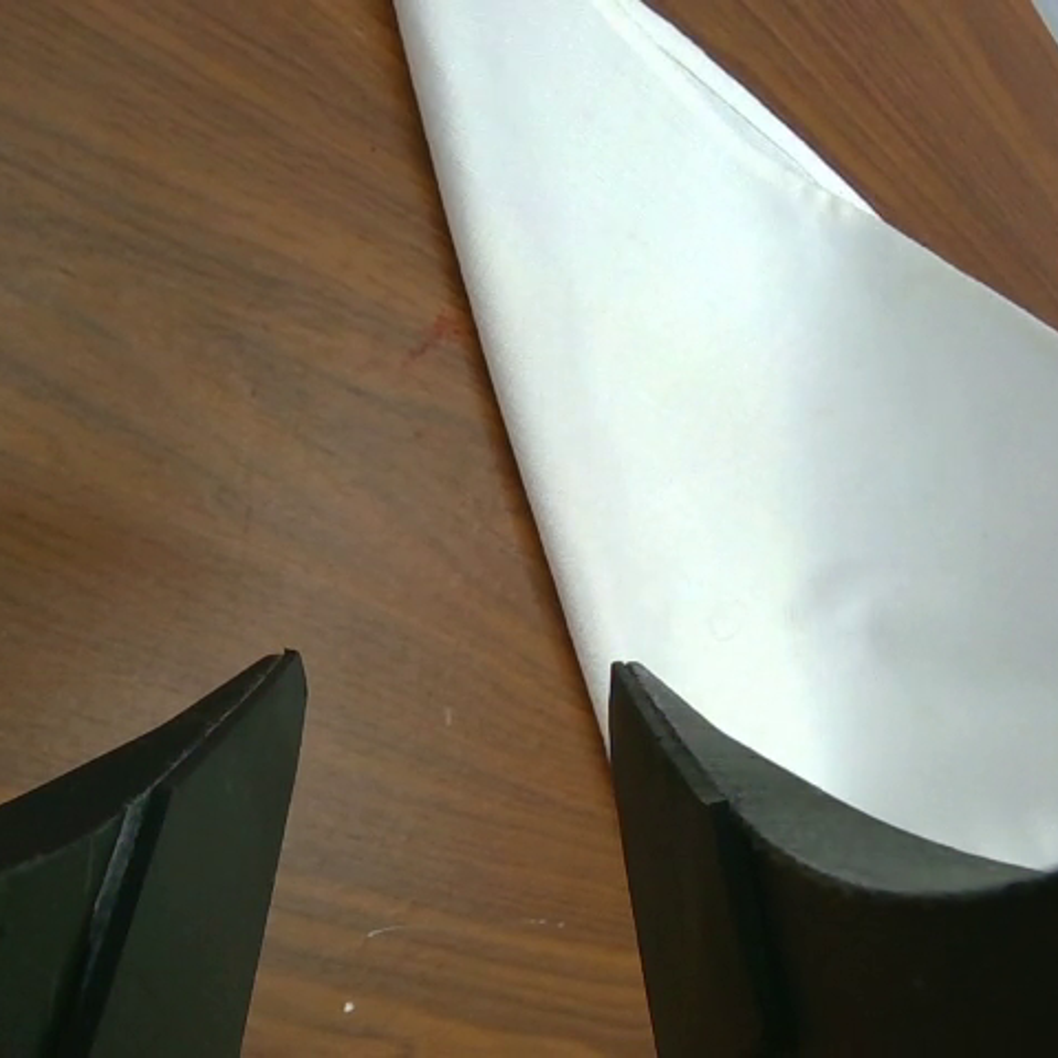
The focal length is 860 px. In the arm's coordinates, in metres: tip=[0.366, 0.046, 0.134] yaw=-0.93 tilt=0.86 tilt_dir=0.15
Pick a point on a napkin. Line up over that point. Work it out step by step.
Napkin: at (836, 494)
Going straight down, the gripper lands at: (268, 576)
Error right in the image ≈ 0.245 m
Error up in the image ≈ 0.019 m
Image right, in the arm's axes = (cos(yaw), sin(yaw)) = (cos(-0.93), sin(-0.93)) = (0.598, -0.802)
Image up, in the arm's axes = (-sin(yaw), cos(yaw)) = (0.802, 0.598)
Move = error right × image right + error up × image up = 0.245 × (0.598, -0.802) + 0.019 × (0.802, 0.598) = (0.162, -0.185) m
Target = tip + move = (0.366, 0.046) + (0.162, -0.185) = (0.528, -0.139) m
Distance to move = √(0.162² + (-0.185)²) = 0.246 m
Lined up before the move (within 0.02 m)? 0.246 ≥ 0.02, so no
